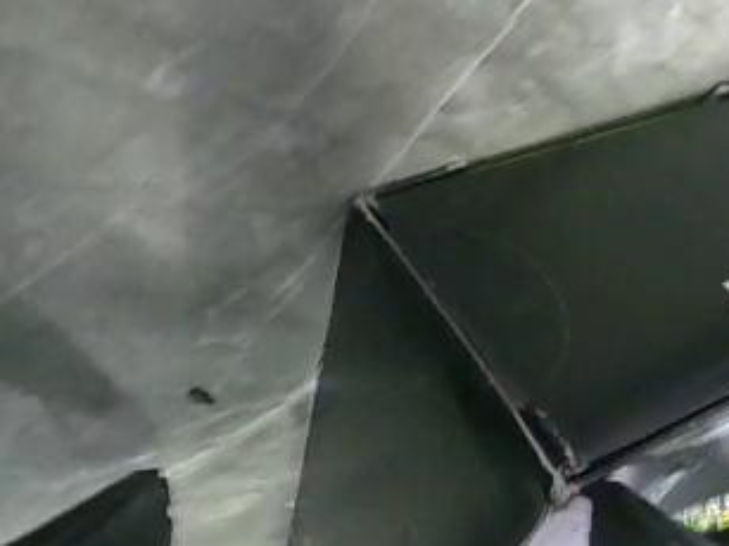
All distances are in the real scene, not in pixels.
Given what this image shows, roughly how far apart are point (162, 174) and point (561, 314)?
0.183ft

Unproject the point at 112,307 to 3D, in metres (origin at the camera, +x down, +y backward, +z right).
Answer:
(0.005, -0.125, -0.033)

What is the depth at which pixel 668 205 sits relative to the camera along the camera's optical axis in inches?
5.77

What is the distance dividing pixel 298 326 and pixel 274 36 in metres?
0.058

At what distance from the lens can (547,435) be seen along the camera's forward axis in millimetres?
116

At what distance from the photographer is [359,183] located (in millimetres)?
135

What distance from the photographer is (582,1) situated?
131 millimetres

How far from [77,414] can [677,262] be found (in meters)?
0.092

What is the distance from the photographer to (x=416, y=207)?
137 millimetres

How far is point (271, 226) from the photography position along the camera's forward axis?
13.1 cm

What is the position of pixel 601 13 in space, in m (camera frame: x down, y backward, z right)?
(-0.037, -0.136, 0.034)

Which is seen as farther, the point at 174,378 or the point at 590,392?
the point at 174,378

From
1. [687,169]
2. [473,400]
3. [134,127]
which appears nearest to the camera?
[134,127]

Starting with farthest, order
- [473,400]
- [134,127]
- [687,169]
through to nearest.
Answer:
[687,169]
[473,400]
[134,127]

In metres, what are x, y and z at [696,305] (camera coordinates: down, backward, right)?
(0.005, -0.133, 0.048)

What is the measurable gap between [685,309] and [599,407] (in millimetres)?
24

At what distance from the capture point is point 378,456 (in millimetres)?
158

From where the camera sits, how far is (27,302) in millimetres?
116

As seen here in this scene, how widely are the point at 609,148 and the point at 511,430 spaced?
57 millimetres

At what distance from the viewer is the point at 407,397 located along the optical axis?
142 millimetres

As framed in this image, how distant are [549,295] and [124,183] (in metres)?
0.058

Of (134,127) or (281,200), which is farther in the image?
(281,200)

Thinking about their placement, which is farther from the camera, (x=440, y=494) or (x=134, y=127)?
(x=440, y=494)
